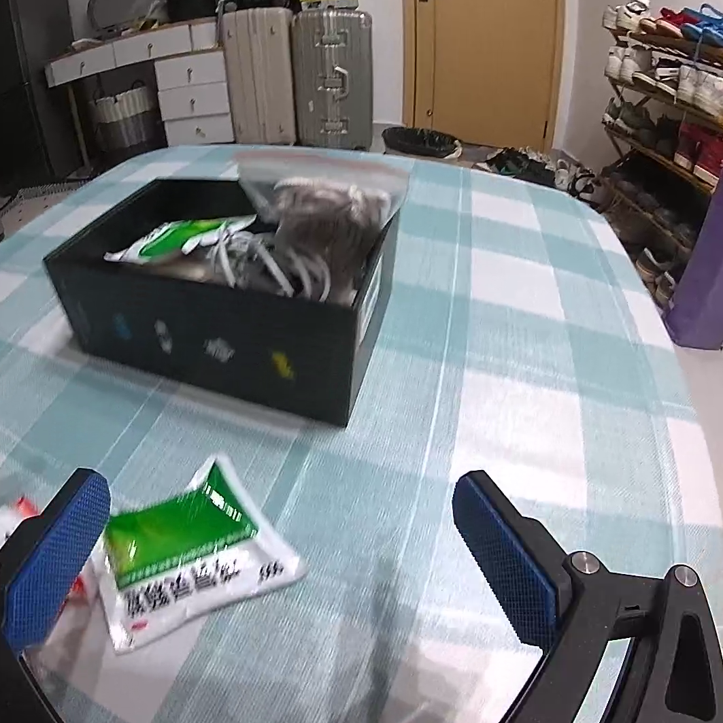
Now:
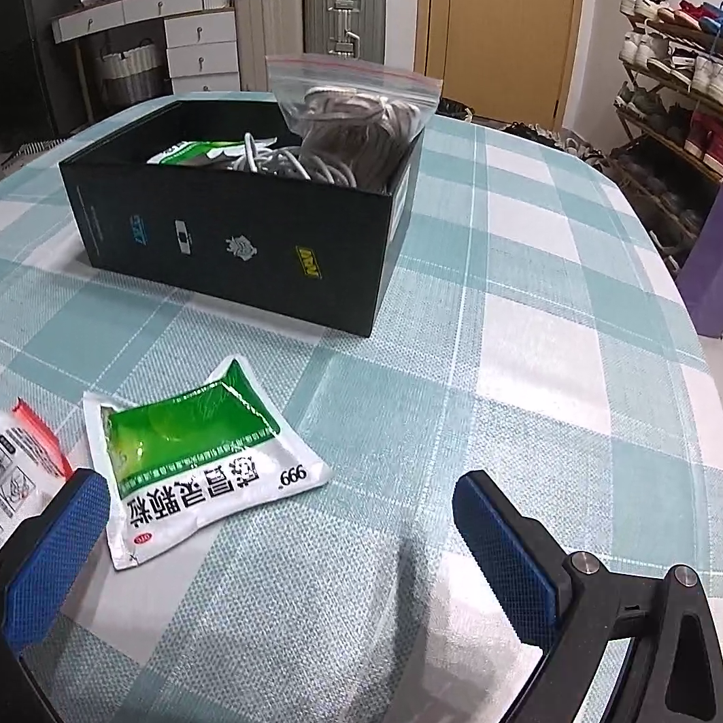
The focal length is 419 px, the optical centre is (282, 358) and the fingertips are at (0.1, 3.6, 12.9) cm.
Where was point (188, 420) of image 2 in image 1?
[174, 523]
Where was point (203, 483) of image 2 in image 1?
[190, 578]
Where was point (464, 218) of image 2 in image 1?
[446, 283]
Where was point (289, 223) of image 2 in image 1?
[262, 328]
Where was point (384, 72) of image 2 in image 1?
[352, 162]
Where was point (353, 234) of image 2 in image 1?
[323, 342]
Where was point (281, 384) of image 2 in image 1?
[260, 482]
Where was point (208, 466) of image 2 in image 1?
[194, 563]
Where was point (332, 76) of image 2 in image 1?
[300, 169]
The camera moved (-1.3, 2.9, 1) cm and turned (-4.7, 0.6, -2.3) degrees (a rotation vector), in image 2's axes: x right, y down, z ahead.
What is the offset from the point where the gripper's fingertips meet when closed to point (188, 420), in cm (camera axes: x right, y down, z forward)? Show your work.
Match in image 1: (174, 523)
Lens distortion: too large to triangulate
Estimated depth ~ 14.8 cm
Right of the camera = (x - centre x) * depth / focal length = (188 - 282) * 14.8 / 419 = -3.3 cm
Down from the camera = (y - centre y) * depth / focal length = (420 - 358) * 14.8 / 419 = 2.2 cm
Offset = (right, down, depth) - fingertips = (-3.3, 2.2, 14.8) - (0.1, 3.6, 12.9) = (-3.4, -1.4, 1.9) cm
Between the fingers? no
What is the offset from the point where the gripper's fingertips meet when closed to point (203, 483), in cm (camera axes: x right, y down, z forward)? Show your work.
Match in image 1: (190, 578)
Lens distortion: too large to triangulate
Estimated depth ~ 14.1 cm
Right of the camera ~ -2.8 cm
Down from the camera ~ 4.4 cm
Offset = (right, down, depth) - fingertips = (-2.8, 4.4, 14.1) - (0.1, 3.6, 12.9) = (-2.9, 0.8, 1.2) cm
Between the fingers? maybe
